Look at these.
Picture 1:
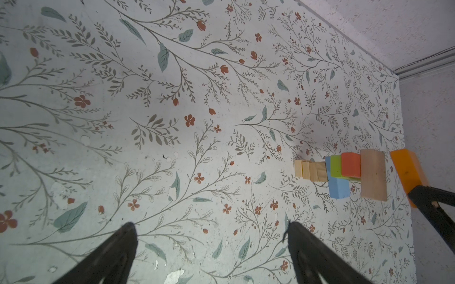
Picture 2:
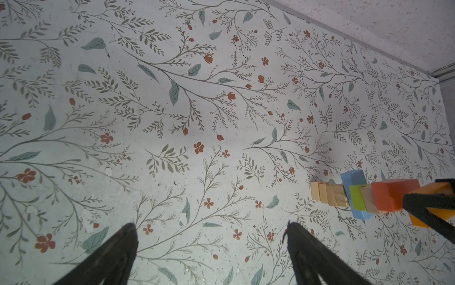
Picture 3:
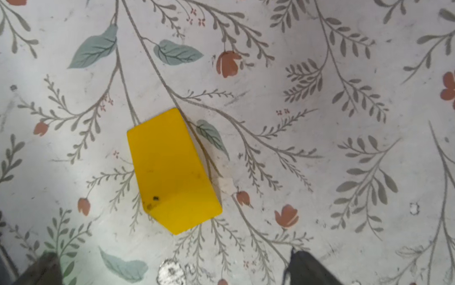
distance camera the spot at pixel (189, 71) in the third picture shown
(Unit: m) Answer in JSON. {"answer_m": 0.138}
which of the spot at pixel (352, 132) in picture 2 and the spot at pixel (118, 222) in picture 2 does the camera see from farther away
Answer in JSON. {"answer": "spot at pixel (352, 132) in picture 2"}
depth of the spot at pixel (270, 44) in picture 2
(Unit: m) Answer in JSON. {"answer_m": 0.333}
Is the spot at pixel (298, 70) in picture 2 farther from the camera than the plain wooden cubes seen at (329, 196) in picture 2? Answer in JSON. {"answer": true}
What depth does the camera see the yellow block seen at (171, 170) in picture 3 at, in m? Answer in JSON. {"answer_m": 0.125}
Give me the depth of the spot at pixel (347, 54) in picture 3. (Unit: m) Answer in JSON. {"answer_m": 0.149}
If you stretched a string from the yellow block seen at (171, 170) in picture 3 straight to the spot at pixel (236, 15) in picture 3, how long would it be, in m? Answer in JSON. {"answer_m": 0.076}
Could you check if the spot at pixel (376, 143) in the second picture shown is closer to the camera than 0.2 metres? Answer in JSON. {"answer": false}
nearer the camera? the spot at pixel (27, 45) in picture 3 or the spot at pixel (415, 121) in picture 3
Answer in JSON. {"answer": "spot at pixel (27, 45) in picture 3"}
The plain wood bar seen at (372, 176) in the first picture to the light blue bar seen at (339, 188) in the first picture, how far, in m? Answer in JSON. {"answer_m": 0.050}
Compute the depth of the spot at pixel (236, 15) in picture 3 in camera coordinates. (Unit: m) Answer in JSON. {"answer_m": 0.136}
